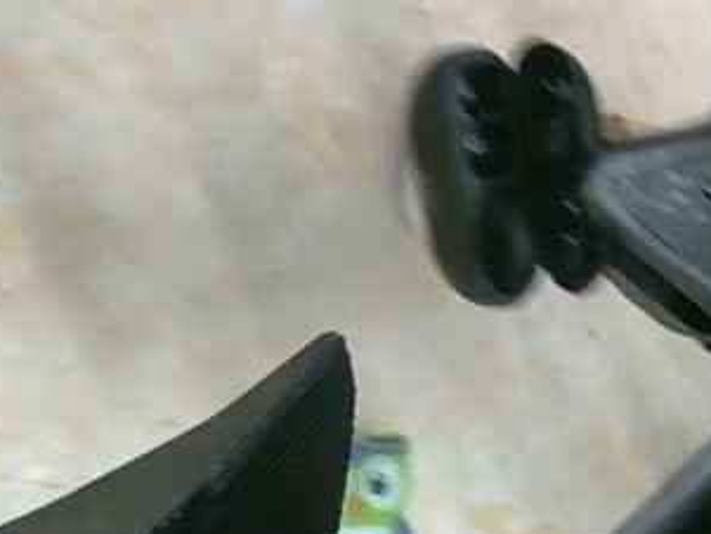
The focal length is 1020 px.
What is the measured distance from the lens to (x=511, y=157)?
25.4 centimetres

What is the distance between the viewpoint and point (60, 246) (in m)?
0.329

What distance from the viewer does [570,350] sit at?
46.0cm

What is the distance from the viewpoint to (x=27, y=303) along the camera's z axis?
0.321 m

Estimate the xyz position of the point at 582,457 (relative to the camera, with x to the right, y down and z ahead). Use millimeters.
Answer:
(102, 85, 451)

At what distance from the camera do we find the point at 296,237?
1.252ft

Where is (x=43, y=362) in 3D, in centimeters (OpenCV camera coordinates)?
(-8.8, 2.7, 32.0)

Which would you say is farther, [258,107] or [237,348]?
[258,107]

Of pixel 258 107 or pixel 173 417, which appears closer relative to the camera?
pixel 173 417

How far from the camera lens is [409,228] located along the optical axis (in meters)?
0.415

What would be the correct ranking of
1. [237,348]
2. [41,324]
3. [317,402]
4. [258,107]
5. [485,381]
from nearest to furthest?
1. [317,402]
2. [41,324]
3. [237,348]
4. [258,107]
5. [485,381]

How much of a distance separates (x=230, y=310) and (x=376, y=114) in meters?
0.107

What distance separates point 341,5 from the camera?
0.415 m

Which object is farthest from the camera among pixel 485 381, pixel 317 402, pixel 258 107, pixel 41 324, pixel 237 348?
pixel 485 381

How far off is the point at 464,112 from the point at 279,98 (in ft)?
0.484

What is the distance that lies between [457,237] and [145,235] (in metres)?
0.129

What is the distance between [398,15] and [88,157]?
6.11 inches

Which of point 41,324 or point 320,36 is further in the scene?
point 320,36

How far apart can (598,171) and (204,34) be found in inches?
7.25

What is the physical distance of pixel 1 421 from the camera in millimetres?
311

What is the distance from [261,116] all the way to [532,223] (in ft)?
0.506

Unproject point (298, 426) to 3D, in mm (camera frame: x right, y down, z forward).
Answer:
(-6, 18, 118)

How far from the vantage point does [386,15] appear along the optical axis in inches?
16.88
